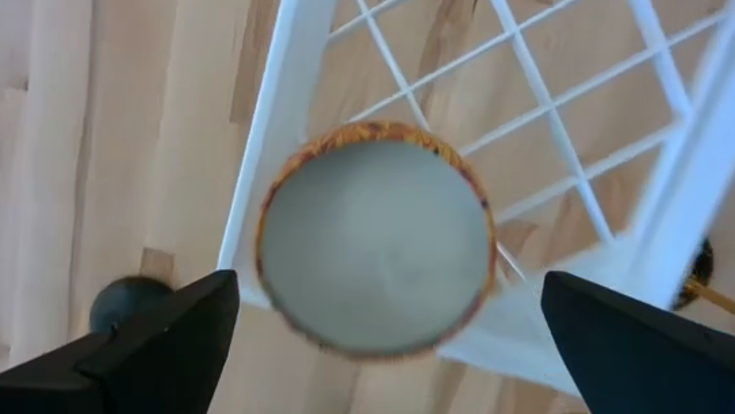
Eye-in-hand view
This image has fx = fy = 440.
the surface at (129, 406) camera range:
63 mm
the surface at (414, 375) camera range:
340 mm
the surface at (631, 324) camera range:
79 mm
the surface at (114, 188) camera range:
316 mm
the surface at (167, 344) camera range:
73 mm
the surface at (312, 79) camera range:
297 mm
